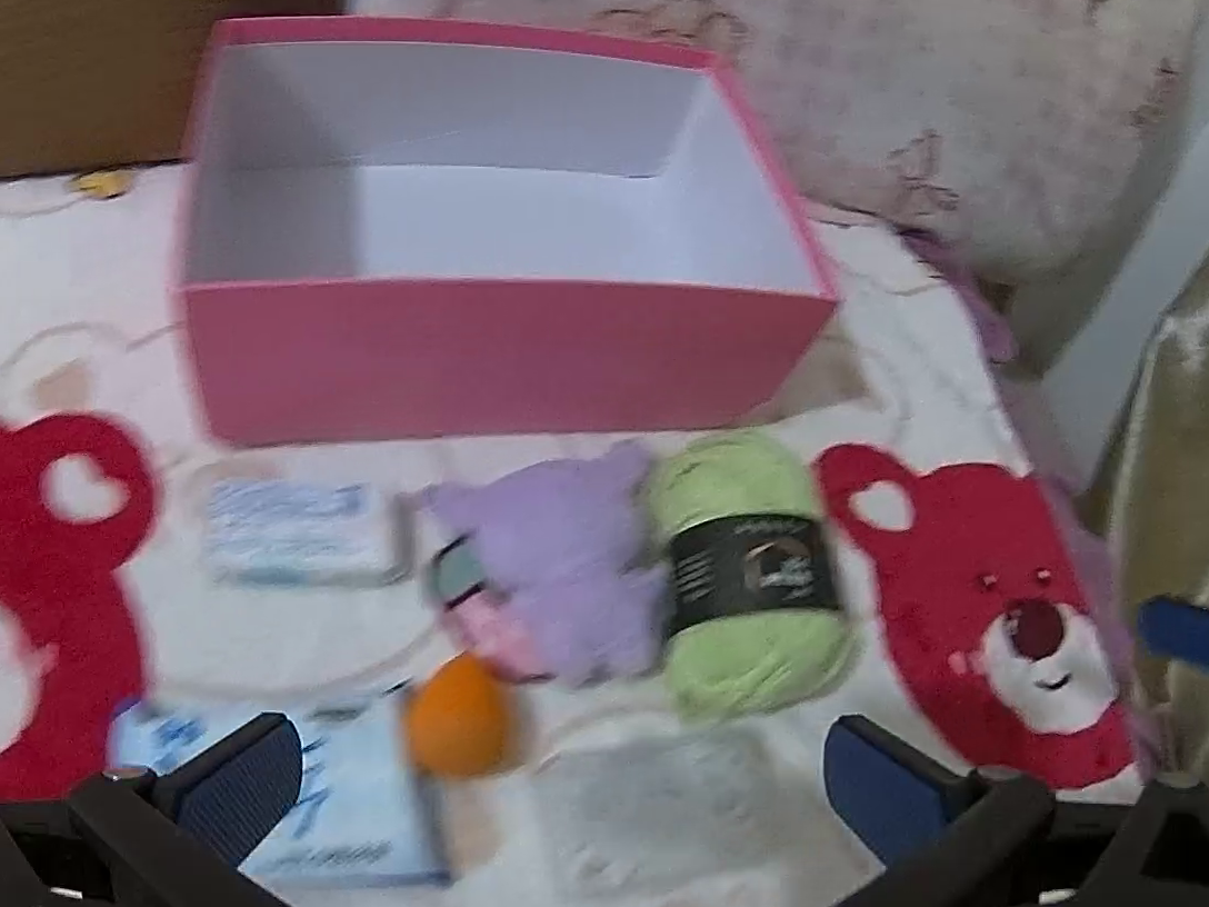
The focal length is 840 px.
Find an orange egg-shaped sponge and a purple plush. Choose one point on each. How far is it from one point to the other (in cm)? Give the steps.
Orange egg-shaped sponge: at (459, 718), depth ≈ 33.6 cm
Purple plush: at (558, 532), depth ≈ 37.6 cm
Gap in the image plane ≈ 8.7 cm
Depth gap = 37.6 - 33.6 = 4.0 cm
Straight-line distance = √(gap in the image plane² + depth gap²) = √(8.7² + 4.0²) = 9.6 cm
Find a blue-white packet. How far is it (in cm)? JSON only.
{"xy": [360, 824], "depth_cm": 32.7}
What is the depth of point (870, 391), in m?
0.504
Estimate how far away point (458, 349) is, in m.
0.344
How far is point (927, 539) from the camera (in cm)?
46.4
